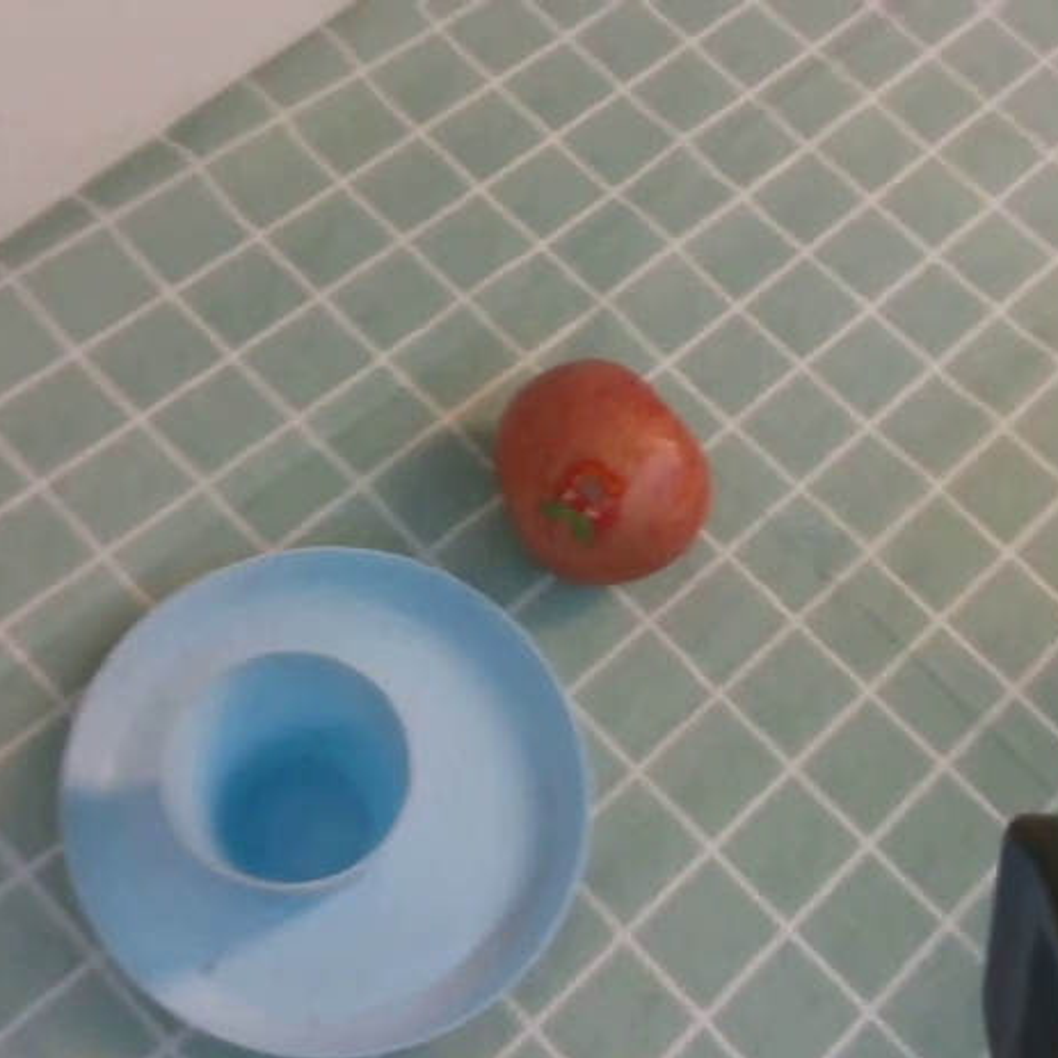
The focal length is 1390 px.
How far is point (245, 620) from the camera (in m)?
0.54
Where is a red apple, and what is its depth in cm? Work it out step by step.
Location: (599, 467)
Edge pixels: (548, 370), (649, 572)
Apparent size = sqrt((649 - 548)**2 + (572 - 370)**2) = 226 px
Actual size ~ 9.0 cm
Depth = focal length * actual size / apparent size = 1390 * 9.0 / 226 = 55.4 cm
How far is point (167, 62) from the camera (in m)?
0.62
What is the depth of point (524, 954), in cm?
50.0
